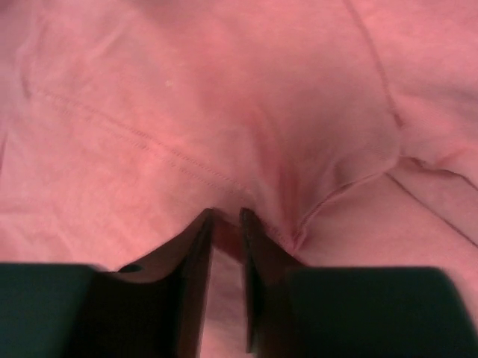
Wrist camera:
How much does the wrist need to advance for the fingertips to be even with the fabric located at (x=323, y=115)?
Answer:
To be level with the fabric located at (x=323, y=115), the gripper must still advance 21 mm.
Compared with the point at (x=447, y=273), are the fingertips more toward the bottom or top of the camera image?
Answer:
The fingertips are closer to the top edge than the point at (x=447, y=273).
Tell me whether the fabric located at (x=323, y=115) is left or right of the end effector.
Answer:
To reach the fabric located at (x=323, y=115), the hand has to go right.
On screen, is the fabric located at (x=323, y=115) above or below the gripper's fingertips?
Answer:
In the frame, the fabric located at (x=323, y=115) is above the gripper's fingertips.
